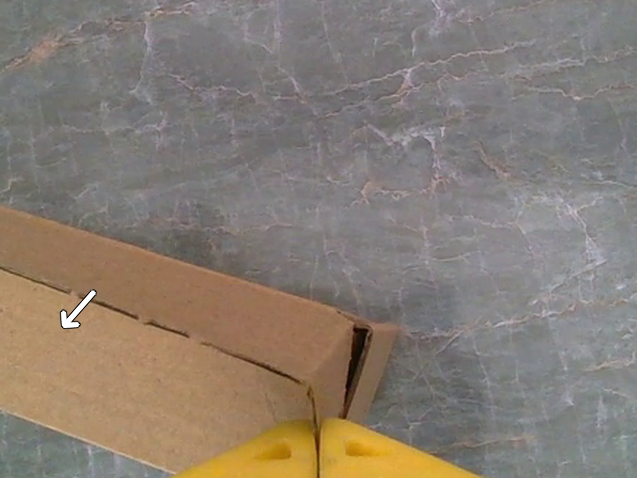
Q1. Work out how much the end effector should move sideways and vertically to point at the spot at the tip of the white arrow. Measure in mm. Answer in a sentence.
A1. Jog 50 mm to the left and 7 mm up.

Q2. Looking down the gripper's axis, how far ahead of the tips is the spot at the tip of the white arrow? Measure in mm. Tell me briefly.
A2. 24 mm in the pointing direction.

